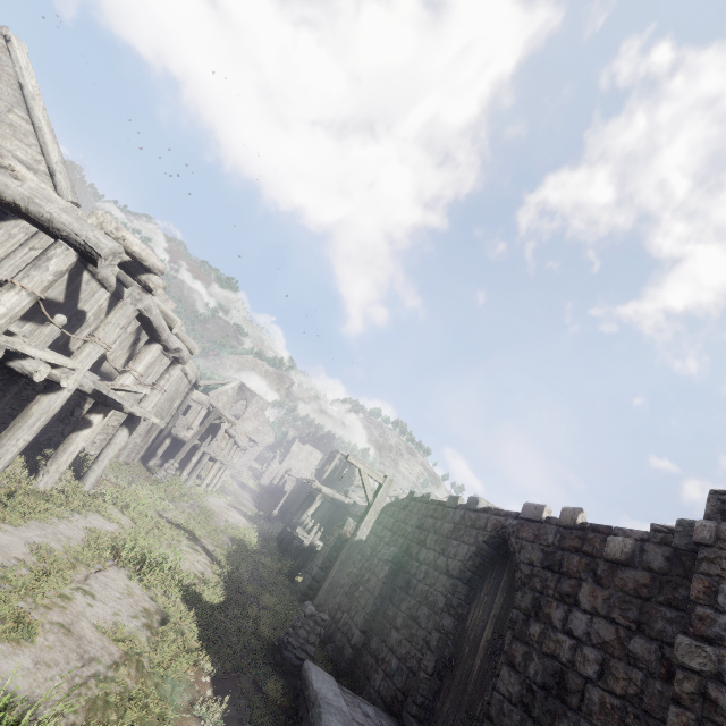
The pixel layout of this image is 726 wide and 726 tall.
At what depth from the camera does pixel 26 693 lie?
11.8 feet

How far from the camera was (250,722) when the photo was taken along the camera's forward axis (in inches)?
222

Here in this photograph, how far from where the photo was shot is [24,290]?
5586 mm

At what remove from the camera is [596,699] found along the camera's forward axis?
4.84 meters

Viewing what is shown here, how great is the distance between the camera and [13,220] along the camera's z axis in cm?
791

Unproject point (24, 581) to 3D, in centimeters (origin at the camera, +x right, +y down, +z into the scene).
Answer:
(-475, 306, 509)

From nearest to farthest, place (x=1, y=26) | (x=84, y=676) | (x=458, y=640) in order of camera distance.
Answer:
(x=84, y=676) → (x=458, y=640) → (x=1, y=26)

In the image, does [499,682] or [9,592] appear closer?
[9,592]

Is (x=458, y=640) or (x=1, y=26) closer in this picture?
(x=458, y=640)

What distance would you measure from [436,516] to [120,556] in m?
7.85

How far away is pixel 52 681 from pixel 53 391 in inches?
203

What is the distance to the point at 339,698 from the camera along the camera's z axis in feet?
21.5

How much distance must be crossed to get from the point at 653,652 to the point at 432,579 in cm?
525

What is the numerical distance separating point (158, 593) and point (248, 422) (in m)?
42.3

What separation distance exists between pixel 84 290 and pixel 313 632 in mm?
10386

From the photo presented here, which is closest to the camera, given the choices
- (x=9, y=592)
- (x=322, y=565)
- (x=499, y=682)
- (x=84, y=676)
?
(x=84, y=676)

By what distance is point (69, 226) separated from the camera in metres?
6.06

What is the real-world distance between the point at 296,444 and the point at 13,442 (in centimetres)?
7362

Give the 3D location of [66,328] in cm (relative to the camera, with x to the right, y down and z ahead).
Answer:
(-792, -92, 969)

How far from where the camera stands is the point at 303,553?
1756 cm

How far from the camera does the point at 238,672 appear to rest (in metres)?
6.68

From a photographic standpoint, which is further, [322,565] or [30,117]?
[322,565]

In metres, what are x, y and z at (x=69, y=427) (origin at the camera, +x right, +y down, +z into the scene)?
(-9.98, 2.18, 12.36)
